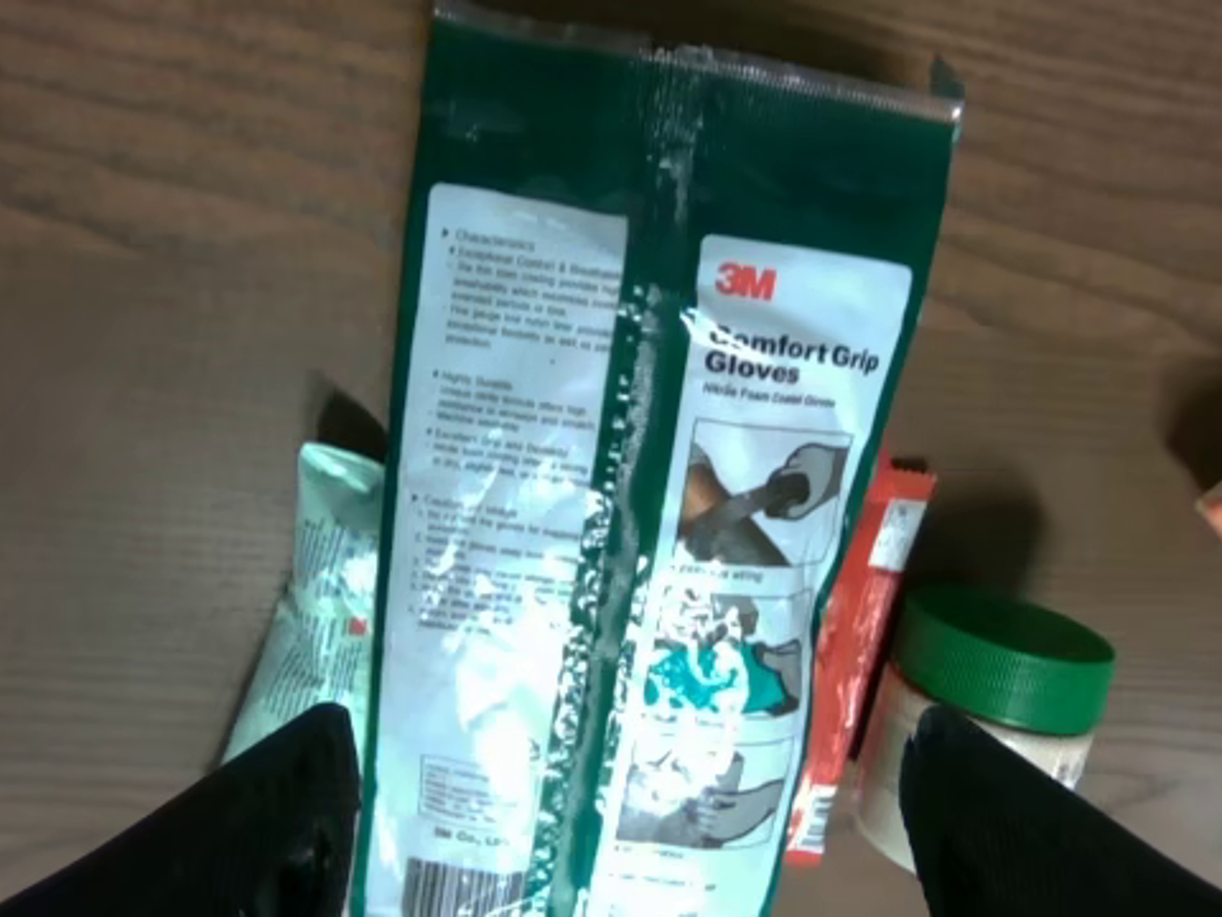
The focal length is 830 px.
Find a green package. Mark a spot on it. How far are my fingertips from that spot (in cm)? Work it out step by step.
Where the fingertips would meet: pixel (616, 752), depth ≈ 9.5 cm
Green package: pixel (678, 199), depth ≈ 21.1 cm
Forward = object depth − fingertip depth = 21.1 − 9.5 = 11.6 cm
Right of the fingertips ≈ 1.5 cm
Down from the fingertips ≈ -10.0 cm
Straight-line distance = √(forward² + right² + down²) = √(11.6² + 1.5² + (-10.0)²) = 15.4 cm
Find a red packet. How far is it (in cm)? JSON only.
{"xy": [899, 492], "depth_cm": 28.2}
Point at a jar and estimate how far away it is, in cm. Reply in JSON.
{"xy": [994, 658], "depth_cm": 24.8}
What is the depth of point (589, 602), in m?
0.228
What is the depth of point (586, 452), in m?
0.217
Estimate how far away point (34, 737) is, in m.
0.253
